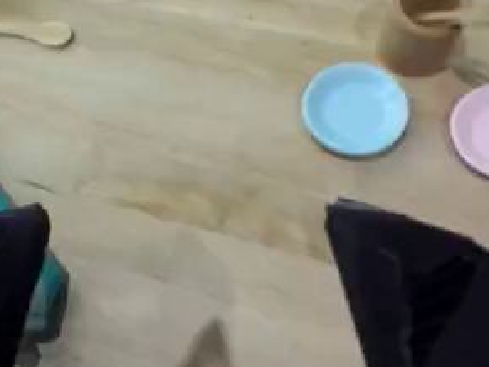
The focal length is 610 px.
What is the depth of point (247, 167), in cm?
47.4
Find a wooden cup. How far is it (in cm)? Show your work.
Location: (417, 44)
Edges: (389, 13), (457, 37)
Span in the image = √((457 − 389)² + (37 − 13)²) = 72 px
Physical span ≈ 5.1 cm
Distance = focal length × physical span ÷ span in the image = 610 × 5.1 ÷ 72 = 43.2 cm
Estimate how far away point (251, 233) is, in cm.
45.4
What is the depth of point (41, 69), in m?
0.53
